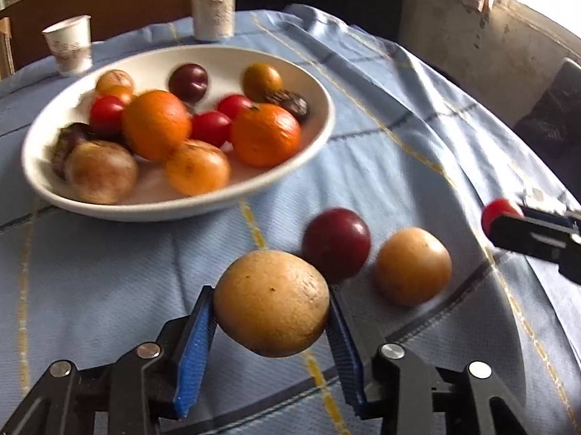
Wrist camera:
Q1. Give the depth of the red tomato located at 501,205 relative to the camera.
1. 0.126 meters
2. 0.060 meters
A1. 1

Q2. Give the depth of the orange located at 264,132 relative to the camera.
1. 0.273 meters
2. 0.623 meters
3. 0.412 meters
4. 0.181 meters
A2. 4

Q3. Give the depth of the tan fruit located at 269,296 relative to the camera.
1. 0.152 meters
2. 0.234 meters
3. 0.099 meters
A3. 3

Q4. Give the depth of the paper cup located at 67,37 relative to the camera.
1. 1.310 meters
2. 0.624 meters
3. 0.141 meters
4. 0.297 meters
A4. 4

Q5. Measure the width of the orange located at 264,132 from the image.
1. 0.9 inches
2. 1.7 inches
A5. 2

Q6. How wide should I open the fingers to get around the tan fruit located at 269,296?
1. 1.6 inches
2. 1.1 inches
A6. 1

